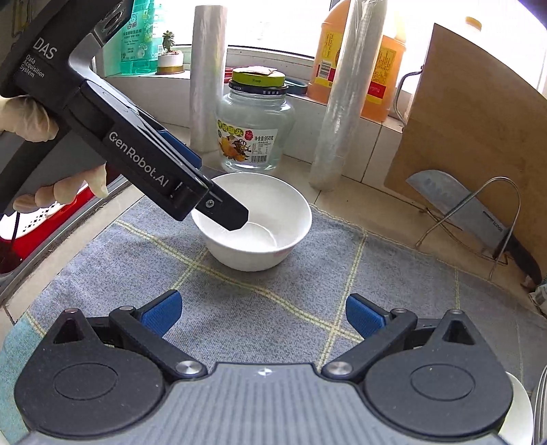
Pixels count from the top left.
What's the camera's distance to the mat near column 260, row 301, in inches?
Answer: ~8.7 in.
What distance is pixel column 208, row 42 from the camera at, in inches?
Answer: ~11.2 in.
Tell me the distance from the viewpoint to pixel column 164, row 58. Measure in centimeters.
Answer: ~42.4 cm.
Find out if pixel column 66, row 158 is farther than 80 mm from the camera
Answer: Yes.
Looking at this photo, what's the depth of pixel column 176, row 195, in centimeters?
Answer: ~10.4 cm.
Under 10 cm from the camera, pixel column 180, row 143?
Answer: No.
